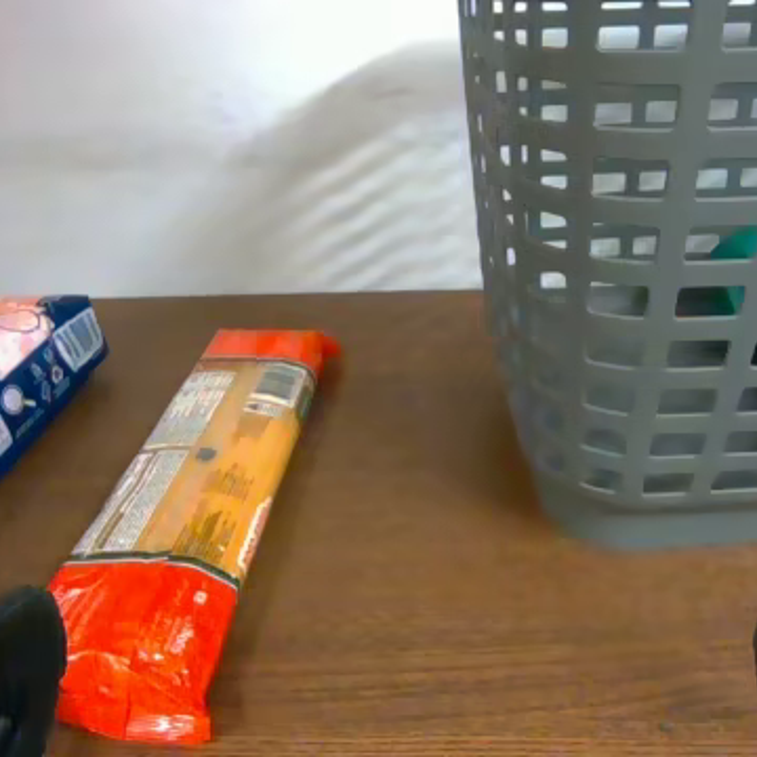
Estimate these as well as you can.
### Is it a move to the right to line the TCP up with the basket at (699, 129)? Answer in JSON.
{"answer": true}

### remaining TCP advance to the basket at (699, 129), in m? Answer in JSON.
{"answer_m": 0.145}

